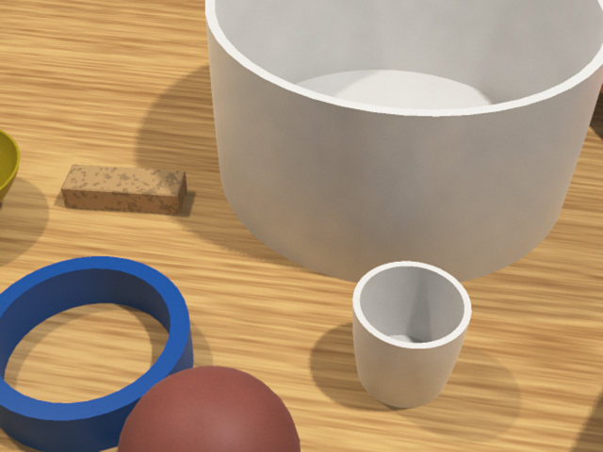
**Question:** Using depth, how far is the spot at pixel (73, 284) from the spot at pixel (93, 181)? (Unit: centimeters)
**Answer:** 8

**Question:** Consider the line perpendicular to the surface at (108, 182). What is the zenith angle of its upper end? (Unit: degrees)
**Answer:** 0

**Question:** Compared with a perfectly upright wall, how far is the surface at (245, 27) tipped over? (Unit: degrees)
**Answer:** 1

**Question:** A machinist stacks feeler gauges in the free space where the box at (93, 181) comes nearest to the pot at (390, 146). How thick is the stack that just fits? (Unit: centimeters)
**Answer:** 2

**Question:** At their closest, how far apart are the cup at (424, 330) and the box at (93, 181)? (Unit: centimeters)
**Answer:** 13

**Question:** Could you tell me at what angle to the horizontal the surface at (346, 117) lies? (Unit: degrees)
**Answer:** 90

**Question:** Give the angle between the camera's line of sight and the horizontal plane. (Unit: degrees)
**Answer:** 42

